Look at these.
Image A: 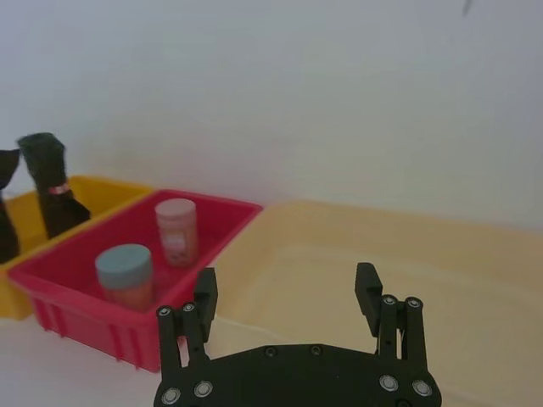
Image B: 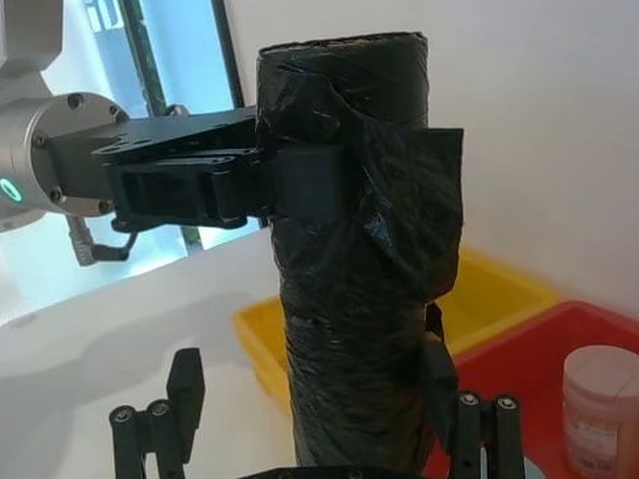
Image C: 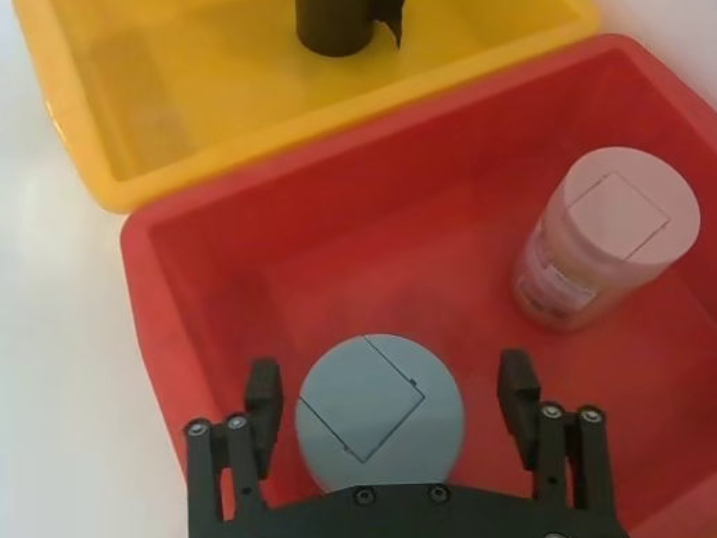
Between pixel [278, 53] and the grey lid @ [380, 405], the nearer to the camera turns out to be the grey lid @ [380, 405].
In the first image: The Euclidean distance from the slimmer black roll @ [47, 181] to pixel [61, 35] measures 23 cm.
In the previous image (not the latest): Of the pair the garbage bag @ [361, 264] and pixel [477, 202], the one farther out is pixel [477, 202].
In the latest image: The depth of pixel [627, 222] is 18 cm.
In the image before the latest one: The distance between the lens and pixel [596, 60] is 37 cm.
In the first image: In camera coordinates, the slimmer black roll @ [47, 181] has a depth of 44 cm.
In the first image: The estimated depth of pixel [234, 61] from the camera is 42 cm.
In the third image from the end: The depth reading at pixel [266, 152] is 46 cm.
